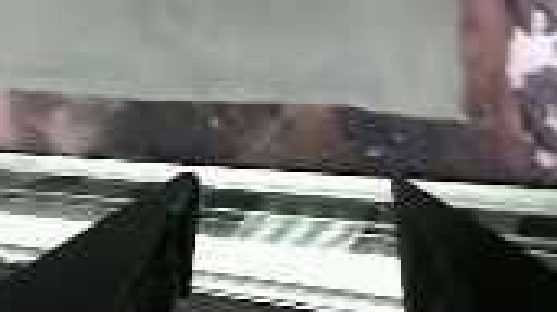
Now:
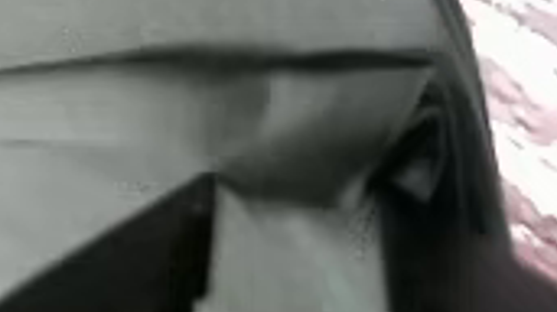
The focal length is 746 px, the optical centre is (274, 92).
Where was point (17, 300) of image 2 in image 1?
on the gripper
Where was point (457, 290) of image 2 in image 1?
on the gripper
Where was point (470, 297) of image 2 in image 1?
on the gripper
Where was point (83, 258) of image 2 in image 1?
on the gripper
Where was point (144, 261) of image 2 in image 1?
on the gripper
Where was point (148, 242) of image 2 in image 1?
on the gripper
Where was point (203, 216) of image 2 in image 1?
on the gripper
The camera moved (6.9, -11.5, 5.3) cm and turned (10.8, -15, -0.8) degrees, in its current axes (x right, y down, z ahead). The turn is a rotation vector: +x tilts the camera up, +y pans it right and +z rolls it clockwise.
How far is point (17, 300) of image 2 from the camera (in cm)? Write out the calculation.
Match in image 1: it moves with the camera, so can't triangulate
Depth ≈ 10.4 cm
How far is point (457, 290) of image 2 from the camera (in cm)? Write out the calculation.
Match in image 1: it moves with the camera, so can't triangulate
Depth ≈ 11.0 cm
